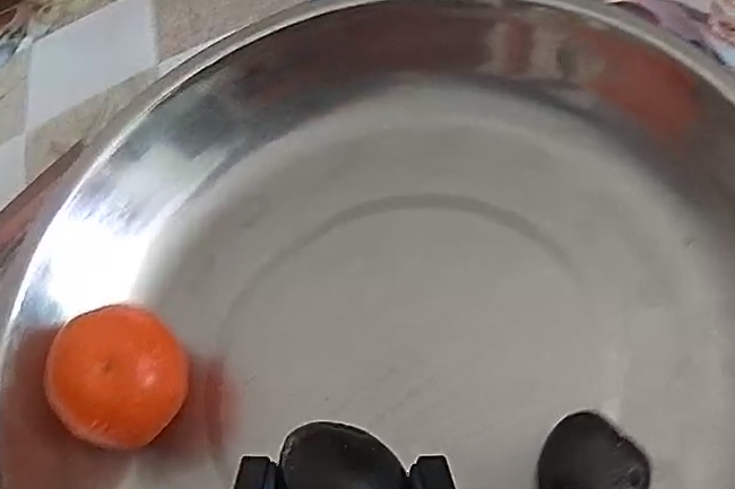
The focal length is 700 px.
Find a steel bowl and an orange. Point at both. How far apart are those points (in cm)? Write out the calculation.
Steel bowl: pixel (448, 214), depth ≈ 20.1 cm
Orange: pixel (114, 372), depth ≈ 17.4 cm
Offset in the image plane ≈ 10.1 cm
Depth offset = 20.1 − 17.4 = 2.7 cm
Distance = √(offset in the image plane² + depth offset²) = √(10.1² + 2.7²) = 10.5 cm
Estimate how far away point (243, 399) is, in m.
0.195
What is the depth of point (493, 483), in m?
0.166
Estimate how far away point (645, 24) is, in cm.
17.0
